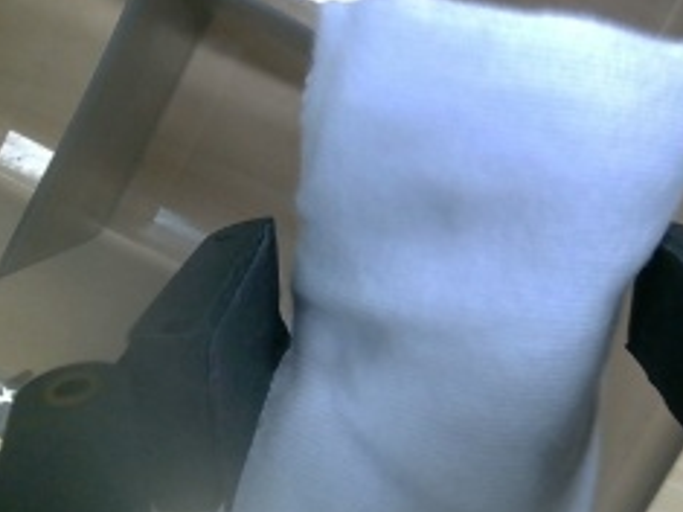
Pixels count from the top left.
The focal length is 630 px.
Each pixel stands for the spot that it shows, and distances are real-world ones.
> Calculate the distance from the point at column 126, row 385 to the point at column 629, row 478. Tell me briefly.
approx 8.6 centimeters
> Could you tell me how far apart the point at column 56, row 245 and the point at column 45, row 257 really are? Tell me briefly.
About 0.5 centimeters apart.
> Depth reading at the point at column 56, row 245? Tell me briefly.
About 15.8 centimeters.
